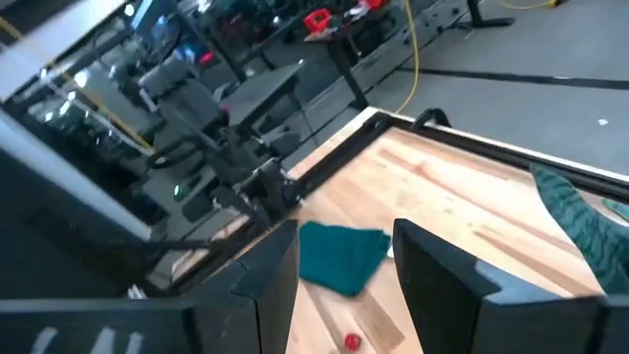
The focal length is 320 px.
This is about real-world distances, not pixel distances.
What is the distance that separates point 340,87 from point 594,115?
2660 millimetres

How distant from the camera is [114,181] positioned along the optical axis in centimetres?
353.3

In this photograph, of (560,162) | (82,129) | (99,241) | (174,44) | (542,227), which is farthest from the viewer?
(82,129)

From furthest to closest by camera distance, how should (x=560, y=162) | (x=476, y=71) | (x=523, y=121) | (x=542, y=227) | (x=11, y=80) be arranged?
(x=11, y=80), (x=476, y=71), (x=523, y=121), (x=560, y=162), (x=542, y=227)

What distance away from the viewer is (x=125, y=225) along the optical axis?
339.3cm

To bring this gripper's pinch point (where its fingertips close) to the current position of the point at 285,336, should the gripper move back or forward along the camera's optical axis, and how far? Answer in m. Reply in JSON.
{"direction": "back", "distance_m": 0.025}

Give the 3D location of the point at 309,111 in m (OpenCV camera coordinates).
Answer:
(-0.141, -0.781, 3.829)

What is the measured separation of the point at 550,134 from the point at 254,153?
1.782 m

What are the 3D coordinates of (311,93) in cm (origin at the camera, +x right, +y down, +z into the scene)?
(-11.8, -100.2, 386.3)

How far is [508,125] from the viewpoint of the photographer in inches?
74.10

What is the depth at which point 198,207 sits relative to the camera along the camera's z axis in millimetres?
440

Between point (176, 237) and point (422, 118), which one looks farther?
point (176, 237)

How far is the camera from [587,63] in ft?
6.256

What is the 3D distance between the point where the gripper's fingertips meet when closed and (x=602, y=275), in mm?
241

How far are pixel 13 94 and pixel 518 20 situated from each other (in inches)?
183.82

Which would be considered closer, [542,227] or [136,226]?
[542,227]

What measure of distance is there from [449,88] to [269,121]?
1919mm

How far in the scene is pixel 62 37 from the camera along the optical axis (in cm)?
298.1

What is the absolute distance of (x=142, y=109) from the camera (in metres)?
3.515

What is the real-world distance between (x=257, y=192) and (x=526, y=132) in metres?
1.661

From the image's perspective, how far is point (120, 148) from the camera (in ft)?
11.475

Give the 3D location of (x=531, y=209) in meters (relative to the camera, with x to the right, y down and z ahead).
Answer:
(0.307, 0.048, 0.463)

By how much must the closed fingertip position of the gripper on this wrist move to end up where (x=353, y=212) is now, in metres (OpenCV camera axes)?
(0.058, 0.058, 0.567)

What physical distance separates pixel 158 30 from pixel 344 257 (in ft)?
4.043

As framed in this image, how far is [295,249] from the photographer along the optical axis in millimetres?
92

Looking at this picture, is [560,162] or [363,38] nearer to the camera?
[560,162]

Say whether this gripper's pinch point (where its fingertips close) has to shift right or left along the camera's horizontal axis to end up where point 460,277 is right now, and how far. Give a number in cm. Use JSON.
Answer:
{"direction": "right", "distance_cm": 1.8}
